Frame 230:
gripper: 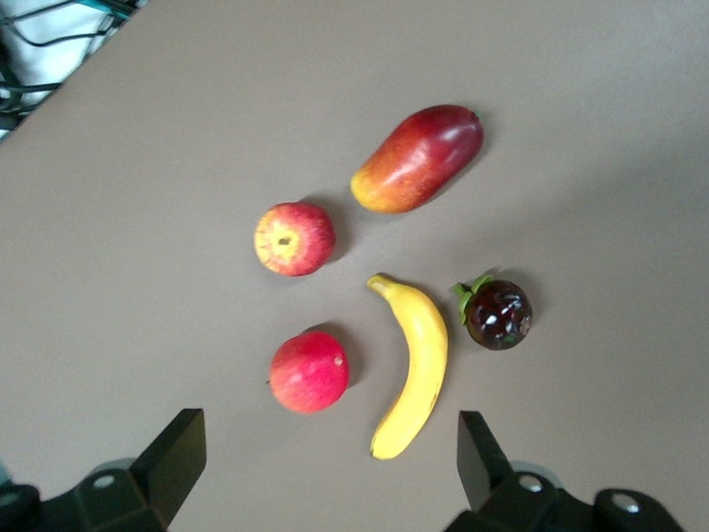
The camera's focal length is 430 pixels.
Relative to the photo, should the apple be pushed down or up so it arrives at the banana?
down
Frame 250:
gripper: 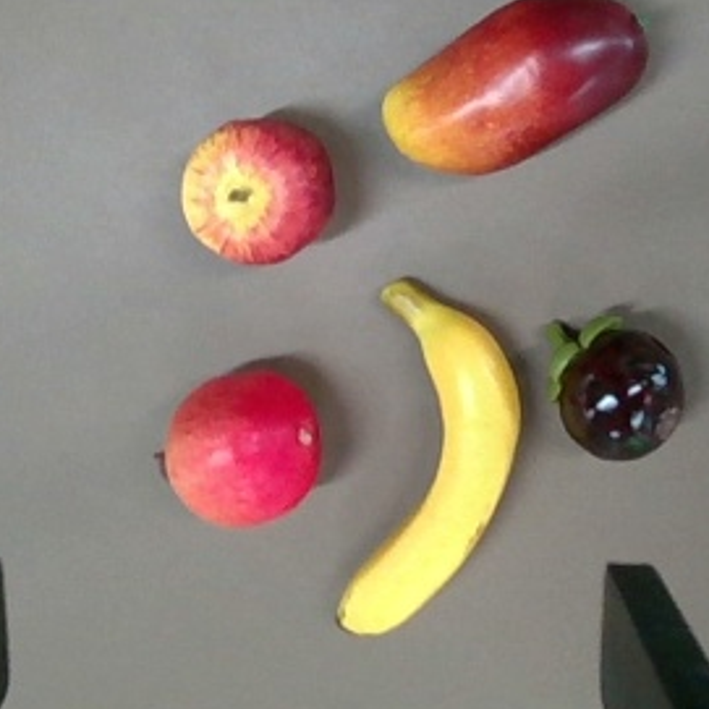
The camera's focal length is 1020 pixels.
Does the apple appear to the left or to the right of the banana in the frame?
left
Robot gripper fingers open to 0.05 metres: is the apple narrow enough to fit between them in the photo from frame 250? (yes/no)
No
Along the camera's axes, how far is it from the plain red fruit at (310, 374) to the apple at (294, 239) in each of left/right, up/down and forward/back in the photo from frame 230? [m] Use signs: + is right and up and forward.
-0.012, 0.122, -0.019
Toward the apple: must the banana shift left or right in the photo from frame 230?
left
